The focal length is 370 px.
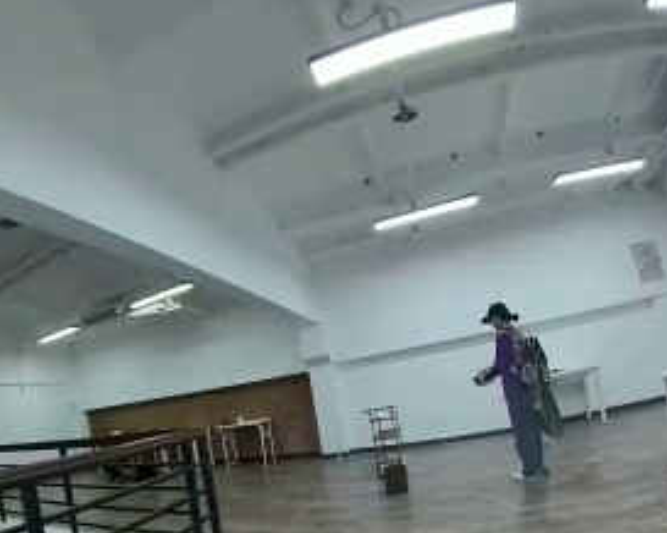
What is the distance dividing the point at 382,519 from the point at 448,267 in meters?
3.74

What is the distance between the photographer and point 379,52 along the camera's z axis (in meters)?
2.04

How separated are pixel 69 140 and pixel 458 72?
2940mm

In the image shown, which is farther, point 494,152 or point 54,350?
point 54,350

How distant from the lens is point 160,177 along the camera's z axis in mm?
2453

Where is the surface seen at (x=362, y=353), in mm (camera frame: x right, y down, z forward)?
(461, 1254, 5476)

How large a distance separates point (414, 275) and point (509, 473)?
118.31 inches

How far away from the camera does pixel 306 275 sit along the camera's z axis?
5655mm

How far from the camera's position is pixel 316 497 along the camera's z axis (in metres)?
3.23

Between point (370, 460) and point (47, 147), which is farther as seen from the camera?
point (370, 460)

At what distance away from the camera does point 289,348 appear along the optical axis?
5.54 m

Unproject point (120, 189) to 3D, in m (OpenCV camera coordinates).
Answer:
(-1.207, -0.513, 1.974)

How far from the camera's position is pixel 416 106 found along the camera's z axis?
11.924 feet

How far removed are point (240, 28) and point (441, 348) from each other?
178.06 inches

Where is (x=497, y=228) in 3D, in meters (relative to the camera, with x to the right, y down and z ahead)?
(2.323, -0.585, 5.473)

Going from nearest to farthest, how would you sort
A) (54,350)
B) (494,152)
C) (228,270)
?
(228,270) → (494,152) → (54,350)

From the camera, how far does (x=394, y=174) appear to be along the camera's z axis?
182.95 inches

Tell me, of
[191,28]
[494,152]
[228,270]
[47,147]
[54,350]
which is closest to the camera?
[47,147]

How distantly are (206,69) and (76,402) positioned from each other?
19.428 ft

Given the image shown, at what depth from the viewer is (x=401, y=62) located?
3.06 meters

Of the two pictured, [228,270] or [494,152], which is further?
[494,152]

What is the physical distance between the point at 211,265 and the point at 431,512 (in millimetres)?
2613

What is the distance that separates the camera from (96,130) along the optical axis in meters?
1.92
